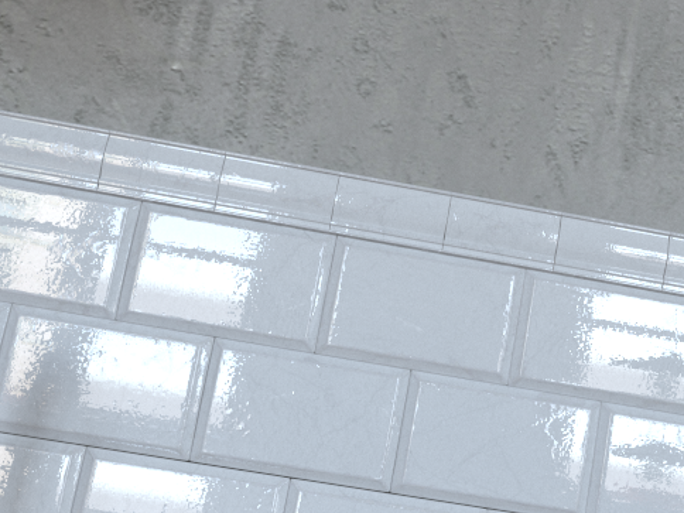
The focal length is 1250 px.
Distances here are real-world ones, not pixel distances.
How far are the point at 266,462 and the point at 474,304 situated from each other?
248 millimetres

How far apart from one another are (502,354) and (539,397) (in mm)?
56

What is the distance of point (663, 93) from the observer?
1.31 meters

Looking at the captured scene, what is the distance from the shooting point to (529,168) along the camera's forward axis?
4.26 ft

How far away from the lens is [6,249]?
1.25m

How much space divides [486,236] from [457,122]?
0.14m

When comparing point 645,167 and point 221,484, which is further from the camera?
point 645,167

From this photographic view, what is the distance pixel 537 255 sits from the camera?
124 cm

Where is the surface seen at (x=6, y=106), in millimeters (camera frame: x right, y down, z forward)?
(-332, -151, 1317)

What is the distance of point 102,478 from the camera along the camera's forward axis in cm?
121

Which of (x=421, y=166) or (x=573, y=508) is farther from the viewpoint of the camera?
(x=421, y=166)

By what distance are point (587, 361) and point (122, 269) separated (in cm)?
46

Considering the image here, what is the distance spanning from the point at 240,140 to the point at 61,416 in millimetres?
320

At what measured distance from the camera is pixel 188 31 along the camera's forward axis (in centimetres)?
133

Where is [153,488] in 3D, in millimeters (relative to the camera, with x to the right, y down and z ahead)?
(-172, 215, 1211)

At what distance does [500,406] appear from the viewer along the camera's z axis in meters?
1.22

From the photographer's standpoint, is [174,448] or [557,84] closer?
[174,448]

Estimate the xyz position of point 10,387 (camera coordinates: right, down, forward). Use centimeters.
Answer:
(-30, 12, 123)

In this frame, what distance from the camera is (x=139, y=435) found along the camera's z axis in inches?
48.0

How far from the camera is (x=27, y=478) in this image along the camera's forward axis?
3.99 feet

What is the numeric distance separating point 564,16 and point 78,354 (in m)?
0.60
